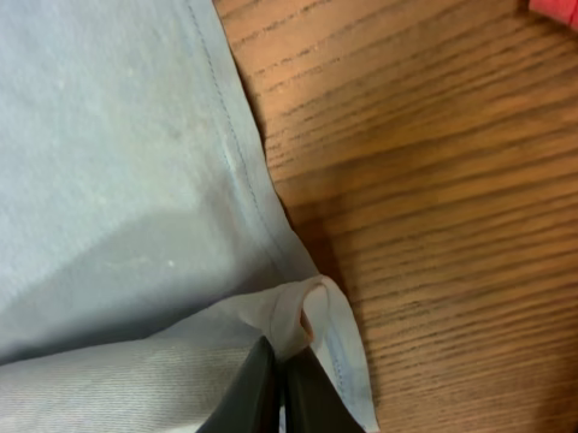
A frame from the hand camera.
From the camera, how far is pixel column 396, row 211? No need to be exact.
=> approximately 157 mm
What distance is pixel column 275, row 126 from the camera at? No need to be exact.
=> approximately 151 mm
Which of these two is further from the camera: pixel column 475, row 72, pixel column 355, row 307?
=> pixel column 355, row 307
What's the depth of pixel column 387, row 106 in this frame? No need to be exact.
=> approximately 145 mm
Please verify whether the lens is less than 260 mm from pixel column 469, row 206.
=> yes
